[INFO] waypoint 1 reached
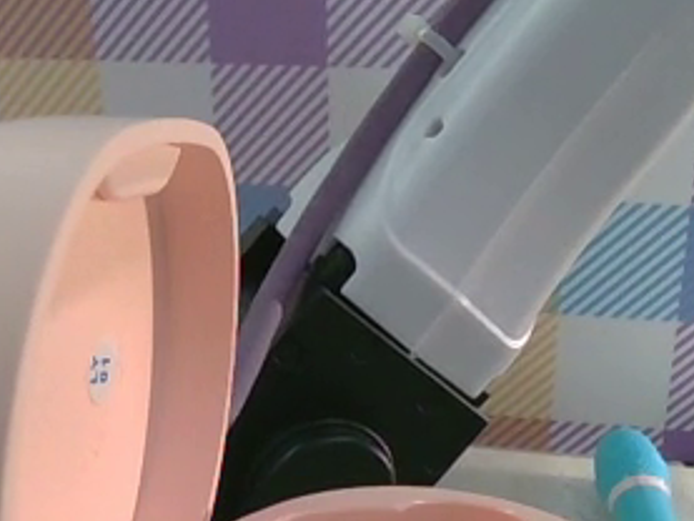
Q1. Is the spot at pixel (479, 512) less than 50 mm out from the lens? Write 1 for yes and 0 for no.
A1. 0

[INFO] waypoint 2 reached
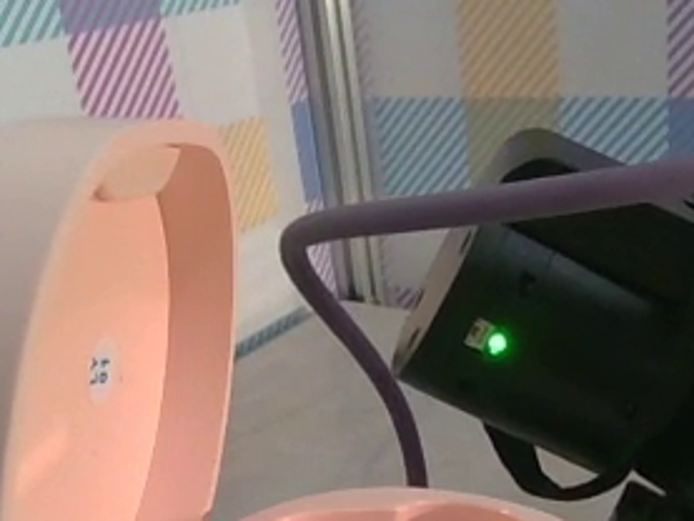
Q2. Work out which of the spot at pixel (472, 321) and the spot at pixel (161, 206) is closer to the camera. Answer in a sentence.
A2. Pretty sure it's the spot at pixel (161, 206).

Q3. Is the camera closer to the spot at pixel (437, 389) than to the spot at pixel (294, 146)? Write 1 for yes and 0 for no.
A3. 1

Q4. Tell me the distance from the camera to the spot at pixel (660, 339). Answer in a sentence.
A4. The camera is 219 mm from the spot at pixel (660, 339).

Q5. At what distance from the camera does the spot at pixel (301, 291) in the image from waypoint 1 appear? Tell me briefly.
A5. Depth: 226 mm.

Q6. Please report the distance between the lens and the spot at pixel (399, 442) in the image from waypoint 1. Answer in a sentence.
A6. I'd estimate 227 mm.

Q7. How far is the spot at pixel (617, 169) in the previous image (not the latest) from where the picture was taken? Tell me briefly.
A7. Roughly 235 mm from the viewpoint.

